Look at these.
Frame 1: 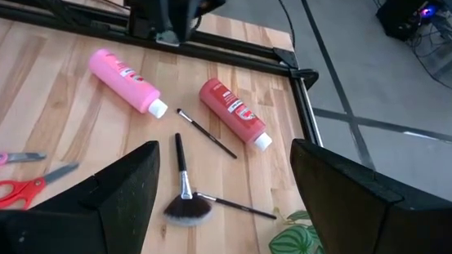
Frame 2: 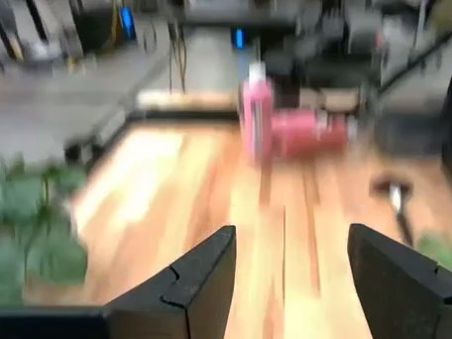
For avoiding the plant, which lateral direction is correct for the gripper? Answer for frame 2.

right

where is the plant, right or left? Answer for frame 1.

right

